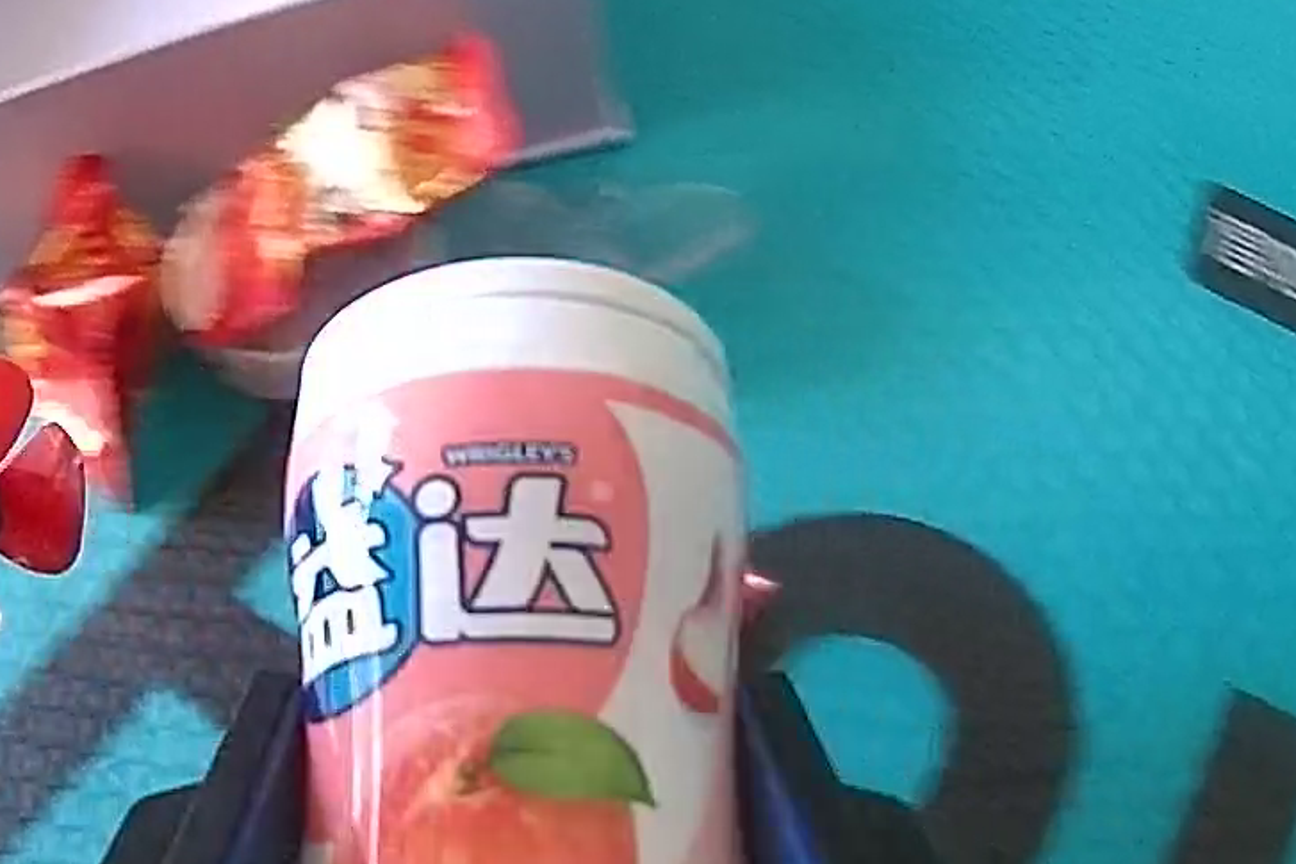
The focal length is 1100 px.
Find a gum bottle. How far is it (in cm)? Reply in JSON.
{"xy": [516, 690], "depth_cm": 9.4}
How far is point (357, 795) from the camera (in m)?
0.09
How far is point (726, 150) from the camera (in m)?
0.26
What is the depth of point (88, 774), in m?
0.19
